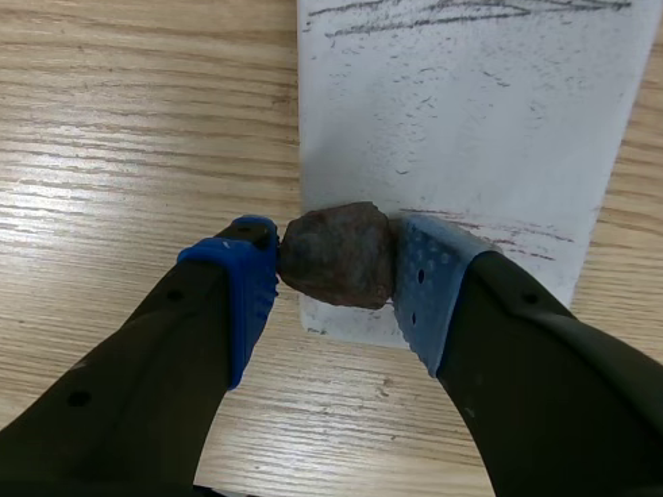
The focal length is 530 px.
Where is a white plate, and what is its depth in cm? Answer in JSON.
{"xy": [490, 99], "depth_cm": 9.7}
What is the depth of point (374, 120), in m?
0.103
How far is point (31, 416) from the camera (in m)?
0.073
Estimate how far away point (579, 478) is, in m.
0.080
